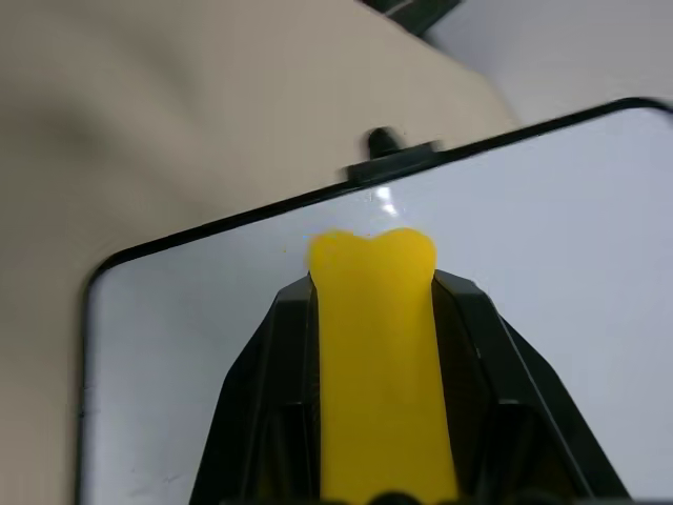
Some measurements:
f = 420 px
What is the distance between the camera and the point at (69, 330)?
roughly 12.2 centimeters
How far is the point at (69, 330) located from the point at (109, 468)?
roughly 4.5 centimeters
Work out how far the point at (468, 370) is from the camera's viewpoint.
roughly 6.9 centimeters
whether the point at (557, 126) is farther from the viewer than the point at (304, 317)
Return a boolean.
true
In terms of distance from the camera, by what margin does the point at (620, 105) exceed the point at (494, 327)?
roughly 5.8 centimeters
